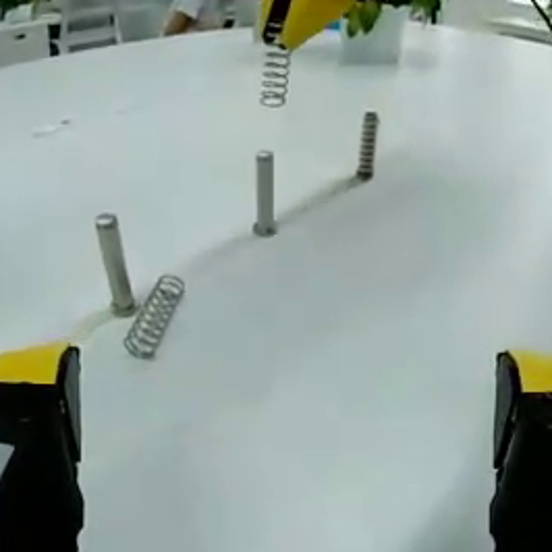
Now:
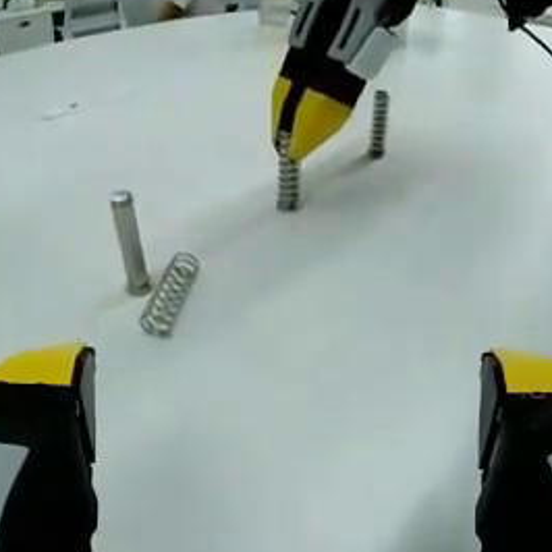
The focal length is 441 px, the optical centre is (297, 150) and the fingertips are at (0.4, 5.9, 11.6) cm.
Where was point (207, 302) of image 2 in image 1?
[193, 322]
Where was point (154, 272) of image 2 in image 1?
[139, 295]
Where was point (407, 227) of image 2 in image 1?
[396, 245]
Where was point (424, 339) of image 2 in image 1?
[416, 356]
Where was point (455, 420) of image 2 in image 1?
[459, 431]
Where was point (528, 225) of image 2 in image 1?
[516, 244]
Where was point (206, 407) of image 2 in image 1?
[189, 426]
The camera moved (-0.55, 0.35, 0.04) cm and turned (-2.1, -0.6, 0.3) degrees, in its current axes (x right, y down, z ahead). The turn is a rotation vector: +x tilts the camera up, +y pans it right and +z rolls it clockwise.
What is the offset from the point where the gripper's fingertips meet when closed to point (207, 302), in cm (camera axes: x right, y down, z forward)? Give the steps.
In image 1: (193, 322)
Lens distortion: too large to triangulate
Depth by eye ≈ 21.6 cm
Right of the camera ≈ -4.7 cm
Down from the camera ≈ 7.9 cm
Offset = (right, down, depth) - fingertips = (-4.7, 7.9, 21.6) - (0.4, 5.9, 11.6) = (-5.1, 2.0, 10.0) cm
Would the fingertips close on that exact spot? no
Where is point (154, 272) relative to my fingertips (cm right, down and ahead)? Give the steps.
In image 1: (139, 295)
Lens distortion: too large to triangulate
Depth by eye ≈ 23.6 cm
Right of the camera ≈ -8.2 cm
Down from the camera ≈ 7.0 cm
Offset = (right, down, depth) - fingertips = (-8.2, 7.0, 23.6) - (0.4, 5.9, 11.6) = (-8.6, 1.1, 12.0) cm
Would the fingertips close on that exact spot? no
